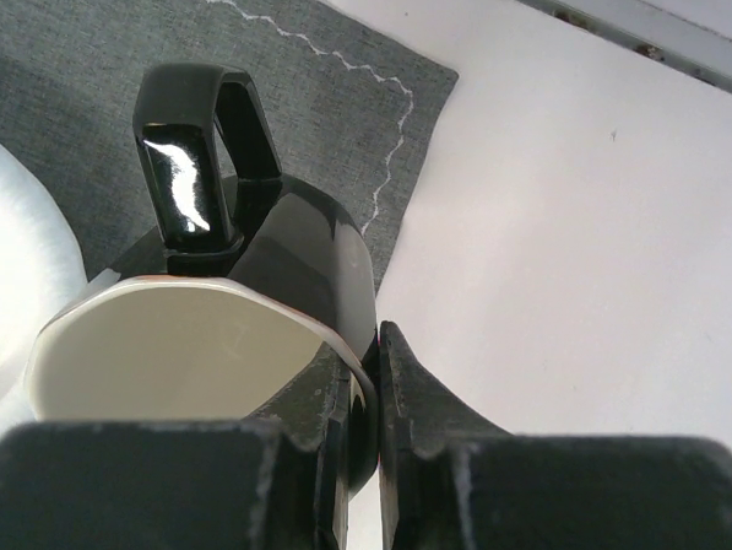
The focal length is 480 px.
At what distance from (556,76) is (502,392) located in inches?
7.83

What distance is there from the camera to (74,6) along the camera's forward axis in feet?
0.873

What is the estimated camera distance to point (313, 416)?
0.078 m

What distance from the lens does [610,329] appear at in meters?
0.309

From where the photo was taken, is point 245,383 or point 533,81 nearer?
point 245,383

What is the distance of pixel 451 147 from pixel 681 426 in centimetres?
24.5

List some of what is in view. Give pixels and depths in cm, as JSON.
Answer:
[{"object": "black mug", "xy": [282, 275], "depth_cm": 11.1}]

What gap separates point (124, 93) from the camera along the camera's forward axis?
272mm

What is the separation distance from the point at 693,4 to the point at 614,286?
0.170 metres

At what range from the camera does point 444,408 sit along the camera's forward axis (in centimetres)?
8.1

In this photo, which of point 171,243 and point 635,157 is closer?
point 171,243

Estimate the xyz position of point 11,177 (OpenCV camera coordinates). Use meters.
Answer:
(-0.175, -0.048, 0.237)

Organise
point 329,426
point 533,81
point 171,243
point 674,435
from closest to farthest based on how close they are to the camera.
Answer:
1. point 674,435
2. point 329,426
3. point 171,243
4. point 533,81

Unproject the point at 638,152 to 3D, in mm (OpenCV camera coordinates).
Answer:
(171, -77, 296)

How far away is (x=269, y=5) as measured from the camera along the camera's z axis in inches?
10.69

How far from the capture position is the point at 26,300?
27.3cm

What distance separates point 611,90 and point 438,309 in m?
0.172

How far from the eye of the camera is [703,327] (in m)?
0.313
